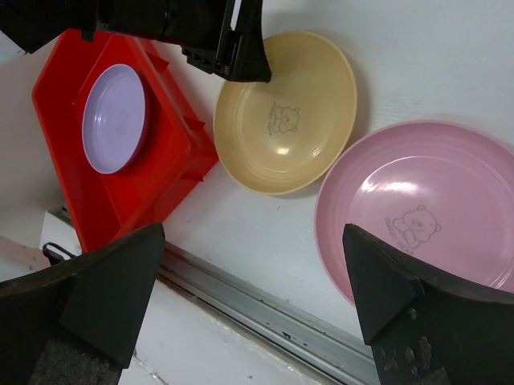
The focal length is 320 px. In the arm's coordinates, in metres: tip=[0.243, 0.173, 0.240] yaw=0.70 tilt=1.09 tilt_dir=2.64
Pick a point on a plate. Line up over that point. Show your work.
Plate: at (283, 130)
Where the gripper would land: (379, 227)
Error right in the image ≈ -0.114 m
Error up in the image ≈ 0.122 m
Image right, in the arm's axes = (cos(yaw), sin(yaw)) = (cos(0.70), sin(0.70)) = (0.765, 0.644)
Image up, in the arm's axes = (-sin(yaw), cos(yaw)) = (-0.644, 0.765)
Move = error right * image right + error up * image up = -0.114 * (0.765, 0.644) + 0.122 * (-0.644, 0.765) = (-0.166, 0.020) m
New position = tip + move = (0.243, 0.173) + (-0.166, 0.020) = (0.077, 0.193) m
Length of the move = sqrt((-0.166)^2 + 0.020^2) = 0.167 m
Lined up before the move (within 0.02 m)? 0.167 >= 0.02, so no
